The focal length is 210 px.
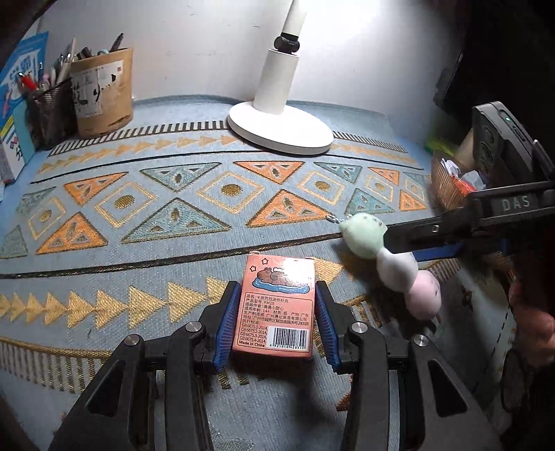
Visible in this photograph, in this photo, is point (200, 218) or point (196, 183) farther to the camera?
point (196, 183)

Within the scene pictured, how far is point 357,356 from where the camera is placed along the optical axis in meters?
0.064

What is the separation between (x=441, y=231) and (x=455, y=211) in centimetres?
1.6

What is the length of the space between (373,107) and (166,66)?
17.52 inches

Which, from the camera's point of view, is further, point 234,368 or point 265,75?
point 265,75

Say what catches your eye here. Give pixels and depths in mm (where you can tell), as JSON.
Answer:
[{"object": "white desk lamp", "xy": [281, 128], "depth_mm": 259}, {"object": "plush", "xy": [395, 267], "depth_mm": 135}, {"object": "brown paper pen holder", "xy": [102, 94]}, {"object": "patterned mat", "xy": [173, 208], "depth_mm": 160}, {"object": "pink card box", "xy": [274, 312], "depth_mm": 102}, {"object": "mesh pen cup", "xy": [52, 111]}]

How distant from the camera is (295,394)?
9.8 centimetres

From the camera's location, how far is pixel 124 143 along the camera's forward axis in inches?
7.86

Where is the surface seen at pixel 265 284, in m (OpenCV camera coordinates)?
(-0.005, 0.028, 0.111)

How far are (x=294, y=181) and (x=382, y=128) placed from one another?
0.374 meters

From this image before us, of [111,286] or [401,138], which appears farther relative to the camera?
[401,138]

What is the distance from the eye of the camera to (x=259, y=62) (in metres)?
0.278

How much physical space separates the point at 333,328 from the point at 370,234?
96mm

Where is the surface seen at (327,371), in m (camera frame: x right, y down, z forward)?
(0.033, 0.088, 0.110)

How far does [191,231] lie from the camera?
152mm

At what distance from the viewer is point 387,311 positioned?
0.147 metres

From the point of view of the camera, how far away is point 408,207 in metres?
0.255

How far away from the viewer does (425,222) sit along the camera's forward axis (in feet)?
0.361
